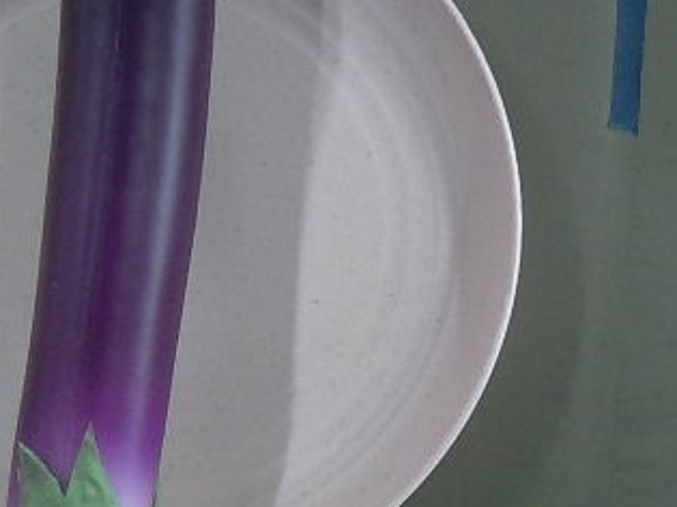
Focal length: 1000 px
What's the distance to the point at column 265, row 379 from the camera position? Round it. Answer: About 31 centimeters
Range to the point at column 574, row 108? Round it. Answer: About 33 centimeters
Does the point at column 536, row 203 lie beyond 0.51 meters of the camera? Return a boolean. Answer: False
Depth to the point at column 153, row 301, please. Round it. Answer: About 27 centimeters
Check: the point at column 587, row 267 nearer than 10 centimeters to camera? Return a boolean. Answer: False
